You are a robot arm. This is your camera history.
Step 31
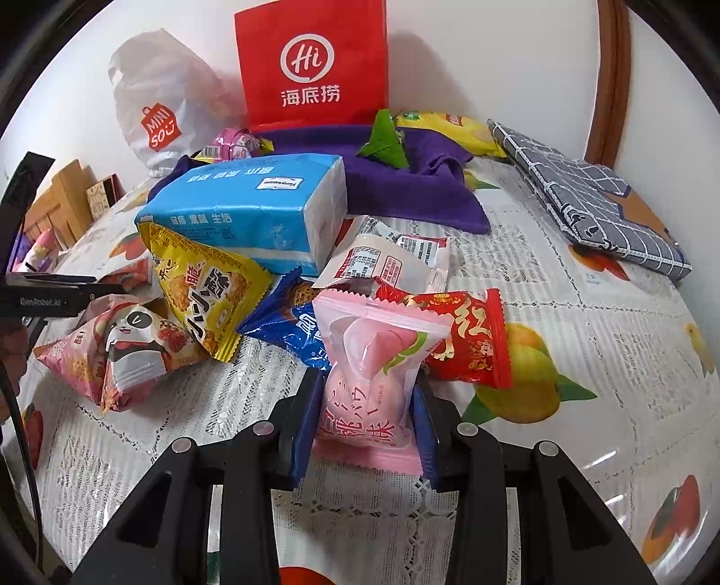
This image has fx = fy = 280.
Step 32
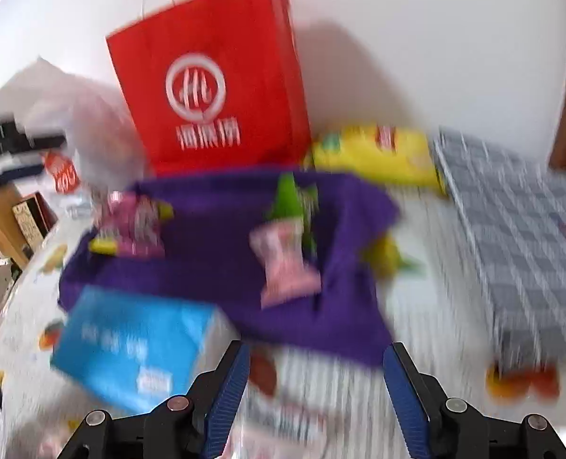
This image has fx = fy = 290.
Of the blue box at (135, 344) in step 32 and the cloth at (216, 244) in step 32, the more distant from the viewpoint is the cloth.
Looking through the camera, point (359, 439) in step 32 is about 152 millimetres away.
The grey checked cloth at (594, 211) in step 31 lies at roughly 208 millimetres from the camera.
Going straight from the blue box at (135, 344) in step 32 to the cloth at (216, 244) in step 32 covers 163 millimetres.
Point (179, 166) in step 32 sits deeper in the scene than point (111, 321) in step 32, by 206 millimetres.
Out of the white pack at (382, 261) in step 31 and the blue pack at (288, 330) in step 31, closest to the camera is the blue pack.
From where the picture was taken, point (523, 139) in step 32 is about 360 millimetres away.
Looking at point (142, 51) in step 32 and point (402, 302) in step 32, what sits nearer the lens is point (402, 302) in step 32.
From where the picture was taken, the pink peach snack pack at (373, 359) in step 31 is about 91 millimetres away.
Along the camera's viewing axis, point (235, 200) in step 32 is 376 millimetres out.
